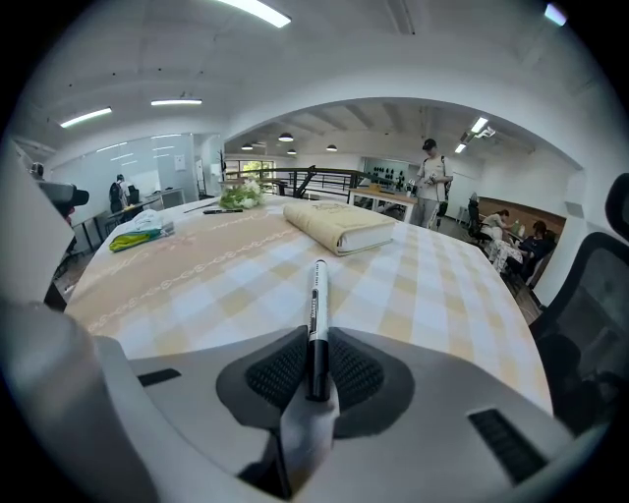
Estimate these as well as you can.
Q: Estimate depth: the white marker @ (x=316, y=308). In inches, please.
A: ~5.0 in.
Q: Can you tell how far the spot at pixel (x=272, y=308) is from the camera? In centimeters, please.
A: ~14.7 cm.
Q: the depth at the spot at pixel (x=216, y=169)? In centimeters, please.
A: ~441.2 cm.
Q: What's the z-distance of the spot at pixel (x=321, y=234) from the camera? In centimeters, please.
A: ~26.7 cm.
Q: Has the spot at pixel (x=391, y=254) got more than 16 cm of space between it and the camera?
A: Yep.
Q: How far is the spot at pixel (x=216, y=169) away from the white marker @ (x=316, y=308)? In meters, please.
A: ~6.532 m.
